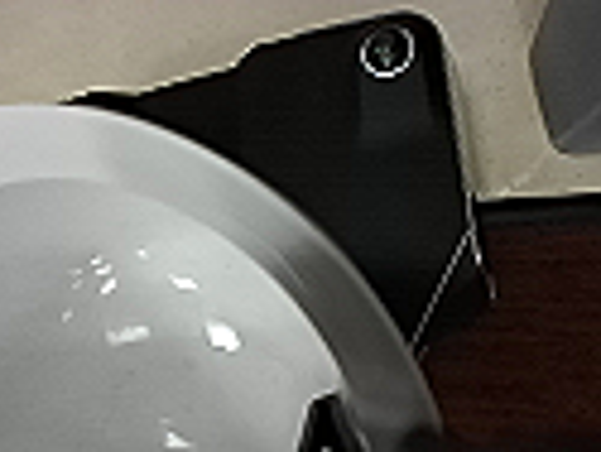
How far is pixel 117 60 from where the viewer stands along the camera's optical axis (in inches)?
35.50

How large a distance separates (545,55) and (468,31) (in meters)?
0.134

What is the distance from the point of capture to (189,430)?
0.527ft

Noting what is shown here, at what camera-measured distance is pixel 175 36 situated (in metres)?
0.864

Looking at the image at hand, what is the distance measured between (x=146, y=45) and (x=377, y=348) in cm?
92.6

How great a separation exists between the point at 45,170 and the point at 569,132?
61.4 cm

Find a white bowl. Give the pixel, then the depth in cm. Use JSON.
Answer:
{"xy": [98, 314], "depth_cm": 16.8}

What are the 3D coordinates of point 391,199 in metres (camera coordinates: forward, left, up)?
(0.408, -0.085, 0.025)

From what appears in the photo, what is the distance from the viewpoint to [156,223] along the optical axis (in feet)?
0.503

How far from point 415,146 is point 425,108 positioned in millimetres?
39

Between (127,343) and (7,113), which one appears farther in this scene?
(127,343)

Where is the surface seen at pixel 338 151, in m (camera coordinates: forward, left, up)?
(0.434, -0.038, 0.075)

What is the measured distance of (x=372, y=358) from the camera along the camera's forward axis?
0.118 metres

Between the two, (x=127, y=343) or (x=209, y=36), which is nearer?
(x=127, y=343)

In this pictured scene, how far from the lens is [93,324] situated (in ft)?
0.550

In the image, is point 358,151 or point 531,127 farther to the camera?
point 531,127

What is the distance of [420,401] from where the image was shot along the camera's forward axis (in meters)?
0.117

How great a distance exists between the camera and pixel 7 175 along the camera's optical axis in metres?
0.139
